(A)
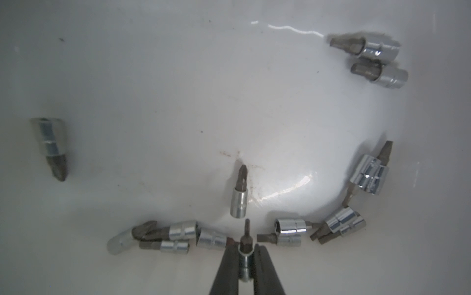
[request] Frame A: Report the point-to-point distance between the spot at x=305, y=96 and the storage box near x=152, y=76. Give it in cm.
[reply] 9.0
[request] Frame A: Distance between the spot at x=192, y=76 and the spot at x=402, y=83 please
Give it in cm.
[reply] 13.4
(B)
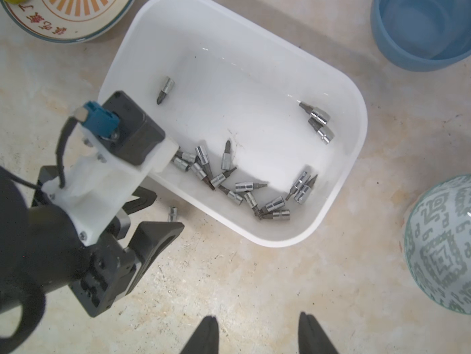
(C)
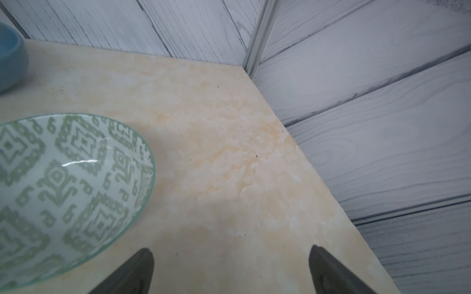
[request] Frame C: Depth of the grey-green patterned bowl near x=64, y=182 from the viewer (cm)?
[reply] 14.2
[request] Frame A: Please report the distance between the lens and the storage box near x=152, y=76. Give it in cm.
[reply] 9.1
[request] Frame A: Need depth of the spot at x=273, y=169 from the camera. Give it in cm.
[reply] 11.3
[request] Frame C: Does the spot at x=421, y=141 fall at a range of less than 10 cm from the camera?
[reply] No
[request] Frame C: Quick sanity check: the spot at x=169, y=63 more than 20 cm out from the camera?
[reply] Yes
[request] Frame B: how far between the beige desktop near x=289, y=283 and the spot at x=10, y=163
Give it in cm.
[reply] 40.4
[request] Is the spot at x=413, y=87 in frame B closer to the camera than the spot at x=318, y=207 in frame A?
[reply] No
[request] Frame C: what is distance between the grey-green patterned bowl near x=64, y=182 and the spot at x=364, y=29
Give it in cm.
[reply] 43.0
